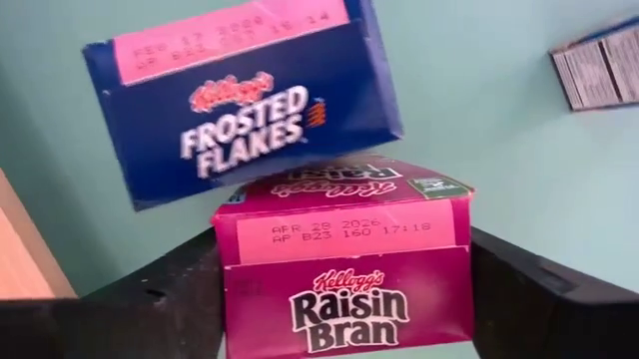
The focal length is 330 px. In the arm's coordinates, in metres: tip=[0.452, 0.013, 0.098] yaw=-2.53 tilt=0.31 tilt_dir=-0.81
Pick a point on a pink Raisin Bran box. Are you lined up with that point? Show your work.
Pink Raisin Bran box: at (348, 264)
Where the gripper would land: (350, 235)
Offset right in the picture ≈ -0.002 m
Offset up in the picture ≈ -0.001 m
Picture right, in the arm's axes = (cos(yaw), sin(yaw)) = (cos(-2.53), sin(-2.53)) = (-0.819, -0.574)
Picture up, in the arm's axes = (-sin(yaw), cos(yaw)) = (0.574, -0.819)
Move = offset right × picture right + offset up × picture up = -0.002 × (-0.819, -0.574) + (-0.001) × (0.574, -0.819) = (0.001, 0.002) m
New position = tip + move = (0.452, 0.013) + (0.001, 0.002) = (0.453, 0.015) m
Distance to move = √(0.001² + 0.002²) = 0.002 m
Lined up (within 0.02 m)? 0.002 < 0.02, so yes
